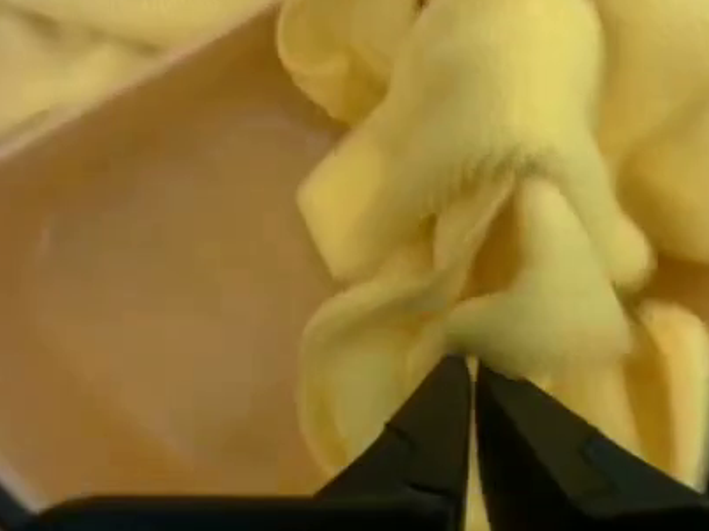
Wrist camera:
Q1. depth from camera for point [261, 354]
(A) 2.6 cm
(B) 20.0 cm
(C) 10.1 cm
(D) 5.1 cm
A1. B

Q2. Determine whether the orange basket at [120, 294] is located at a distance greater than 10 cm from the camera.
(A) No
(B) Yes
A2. B

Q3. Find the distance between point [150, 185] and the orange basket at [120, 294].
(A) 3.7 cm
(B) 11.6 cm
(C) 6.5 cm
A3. A

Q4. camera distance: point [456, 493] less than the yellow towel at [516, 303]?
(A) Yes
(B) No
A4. A

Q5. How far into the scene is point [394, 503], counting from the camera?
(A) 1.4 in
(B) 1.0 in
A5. A

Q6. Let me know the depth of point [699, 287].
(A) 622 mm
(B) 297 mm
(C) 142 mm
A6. C

